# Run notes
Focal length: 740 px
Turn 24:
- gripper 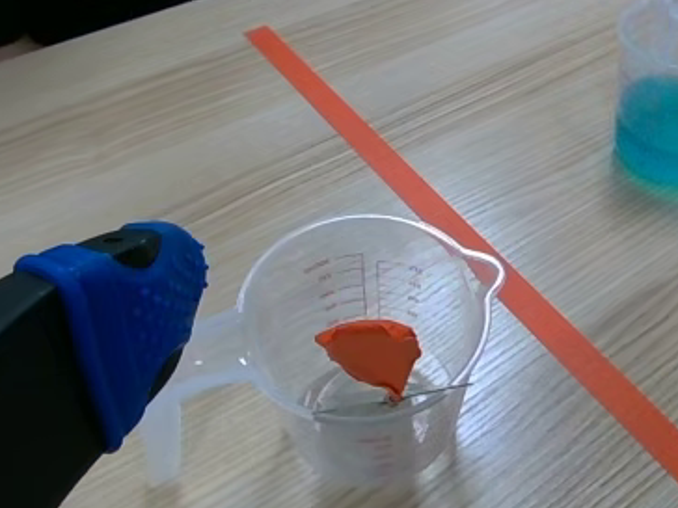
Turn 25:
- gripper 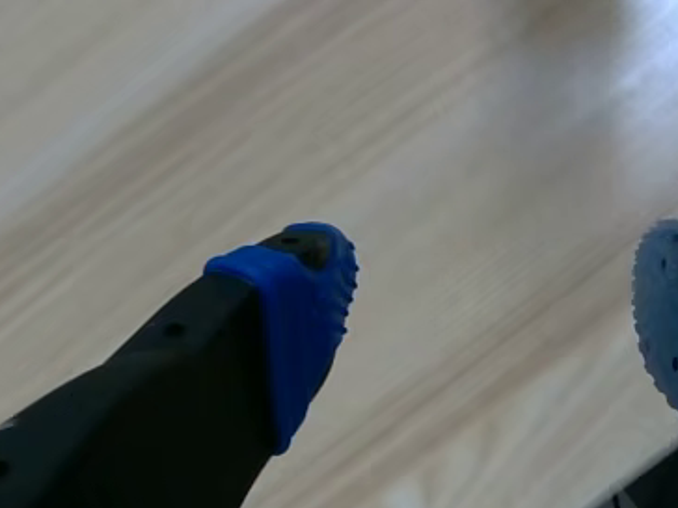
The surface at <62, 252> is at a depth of 11 inches.
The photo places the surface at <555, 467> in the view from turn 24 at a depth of 12 inches.
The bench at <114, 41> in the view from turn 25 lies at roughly 12 inches from the camera.
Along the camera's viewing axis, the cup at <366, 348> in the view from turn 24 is 10 inches out.
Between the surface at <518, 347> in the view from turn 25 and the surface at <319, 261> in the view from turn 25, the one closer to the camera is the surface at <319, 261> in the view from turn 25.
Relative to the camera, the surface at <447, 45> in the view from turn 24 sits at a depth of 21 inches.
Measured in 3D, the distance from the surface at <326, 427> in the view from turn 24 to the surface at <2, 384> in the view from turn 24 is 7 inches.
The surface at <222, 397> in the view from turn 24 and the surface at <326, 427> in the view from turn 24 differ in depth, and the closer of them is the surface at <326, 427> in the view from turn 24.
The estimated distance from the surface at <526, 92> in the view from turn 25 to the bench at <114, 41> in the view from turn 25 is 7 inches.
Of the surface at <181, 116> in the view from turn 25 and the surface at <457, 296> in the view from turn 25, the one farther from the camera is the surface at <181, 116> in the view from turn 25.
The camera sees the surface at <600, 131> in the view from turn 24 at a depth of 18 inches.
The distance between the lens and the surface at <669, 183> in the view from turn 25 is 8 inches.
